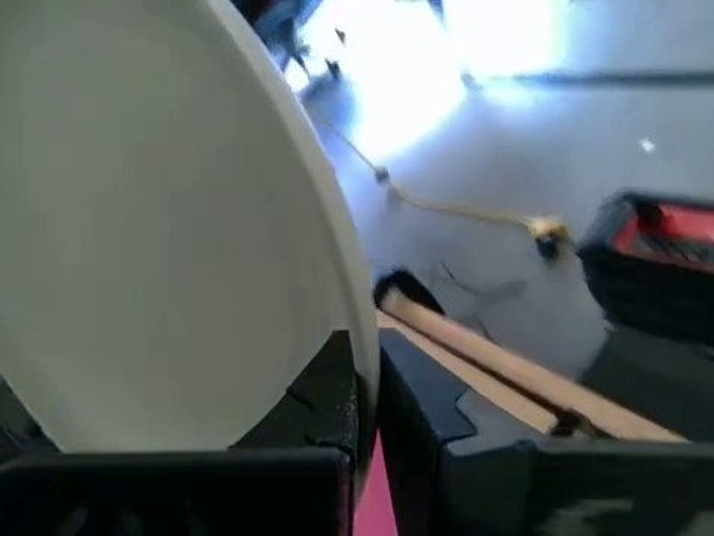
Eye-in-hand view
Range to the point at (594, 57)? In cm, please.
Approx. 192.1 centimetres
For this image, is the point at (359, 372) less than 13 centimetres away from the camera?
Yes
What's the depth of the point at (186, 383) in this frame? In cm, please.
Approx. 15.8 centimetres
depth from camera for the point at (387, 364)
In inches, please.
Approx. 3.5 inches
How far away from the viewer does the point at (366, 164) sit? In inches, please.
Approx. 92.1 inches
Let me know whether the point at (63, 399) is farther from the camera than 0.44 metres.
No
